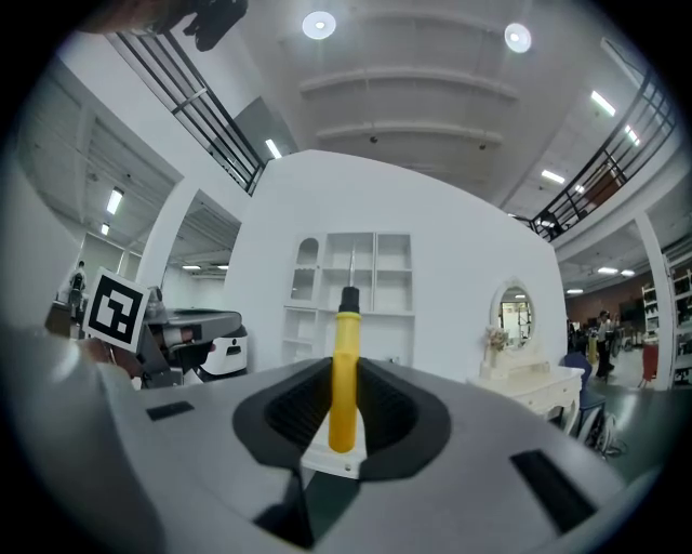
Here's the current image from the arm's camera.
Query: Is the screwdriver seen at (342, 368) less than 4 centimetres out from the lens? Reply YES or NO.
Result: NO
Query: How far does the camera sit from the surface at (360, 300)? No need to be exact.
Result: Somewhere near 136 centimetres.
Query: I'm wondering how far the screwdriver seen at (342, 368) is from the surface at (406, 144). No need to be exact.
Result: Close to 559 centimetres.
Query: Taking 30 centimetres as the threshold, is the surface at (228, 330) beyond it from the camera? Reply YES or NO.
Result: NO
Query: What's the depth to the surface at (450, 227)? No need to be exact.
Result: 140 centimetres, roughly.
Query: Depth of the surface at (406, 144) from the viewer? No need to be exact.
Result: Around 375 centimetres.
